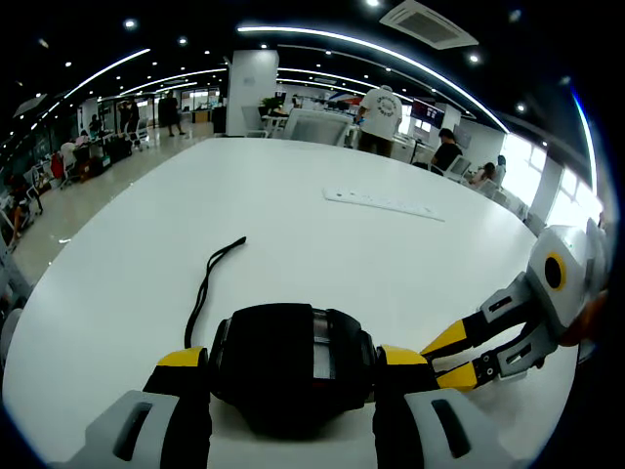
Is distance camera to the point at <442, 312> smaller than 400 millimeters? True or false?
true
What's the z-distance of the tape measure seen at <294, 375> from the camera? [mm] Leave out the unit.
64
Check which of the point at <171, 228> and the point at <220, 80> is farther from the camera.
point at <220, 80>
Distance of the point at <251, 131> from the lens? [mm] Leave out the unit.
2473
Is the point at <143, 255> out past 100 millimeters from the camera? True or false?
true
